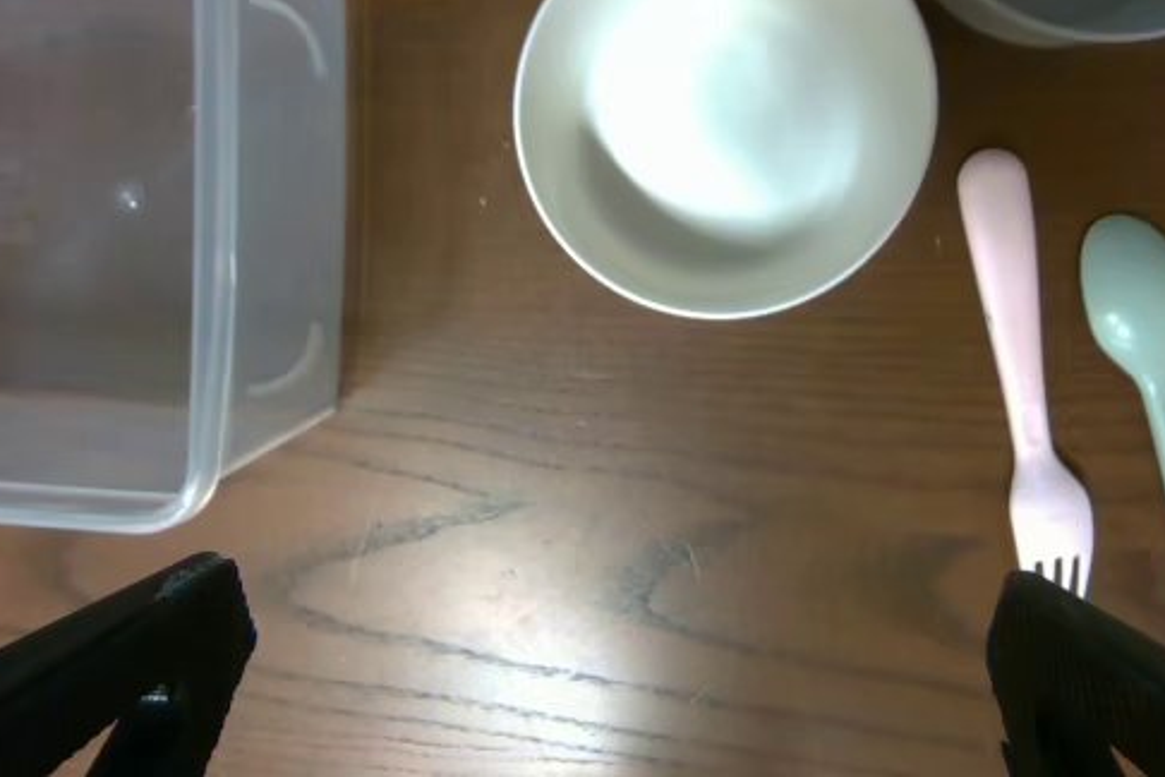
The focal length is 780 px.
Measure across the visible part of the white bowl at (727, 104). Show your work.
Real size ≈ 11.8 cm
Edges: (516, 116), (936, 116)
Size in pixels = 936 - 516 = 420 px
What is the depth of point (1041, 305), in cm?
25.8
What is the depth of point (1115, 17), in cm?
23.5
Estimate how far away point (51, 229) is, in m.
0.294
